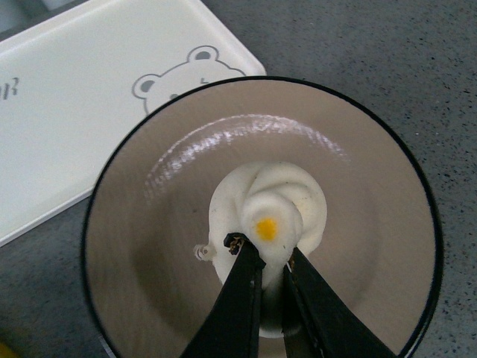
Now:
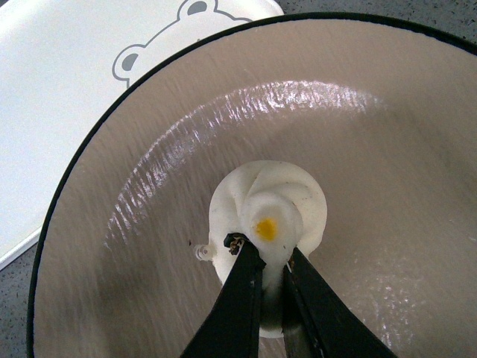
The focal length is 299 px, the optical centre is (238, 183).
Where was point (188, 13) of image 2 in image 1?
[196, 59]
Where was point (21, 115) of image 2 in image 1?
[48, 113]
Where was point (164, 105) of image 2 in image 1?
[185, 119]
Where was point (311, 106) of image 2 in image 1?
[279, 131]
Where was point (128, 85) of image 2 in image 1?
[146, 103]
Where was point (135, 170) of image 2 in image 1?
[160, 159]
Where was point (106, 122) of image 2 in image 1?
[145, 125]
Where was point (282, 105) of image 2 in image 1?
[262, 129]
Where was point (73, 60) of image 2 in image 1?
[98, 77]
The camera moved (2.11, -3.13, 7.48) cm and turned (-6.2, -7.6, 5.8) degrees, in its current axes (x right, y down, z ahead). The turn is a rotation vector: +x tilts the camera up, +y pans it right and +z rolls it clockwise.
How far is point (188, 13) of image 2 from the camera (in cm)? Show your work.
Match in image 1: (196, 59)
Lens distortion: small
With the camera's turn undone = (196, 59) rotated by (6.2, 7.6, -5.8) degrees = (220, 24)
Parallax in x = 220 - 188 = 32 px
Pixels from centre = 220 - 238 = -18 px
Depth = (focal length * move right - pixels from centre * move ahead) / parallax = (299 * 2.11 - (-18) * 7.48) / 32 = (630.89 - (-134.64)) / 32 = 765.53 / 32 = 23.9 cm
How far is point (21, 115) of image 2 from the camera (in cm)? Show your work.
Match in image 1: (48, 113)
Lens distortion: small
With the camera's turn undone = (48, 113) rotated by (6.2, 7.6, -5.8) degrees = (88, 101)
Parallax in x = 88 - 21 = 67 px
Pixels from centre = 88 - 238 = -150 px
Depth = (focal length * move right - pixels from centre * move ahead) / parallax = (299 * 2.11 - (-150) * 7.48) / 67 = (630.89 - (-1122)) / 67 = 1752.89 / 67 = 26.2 cm
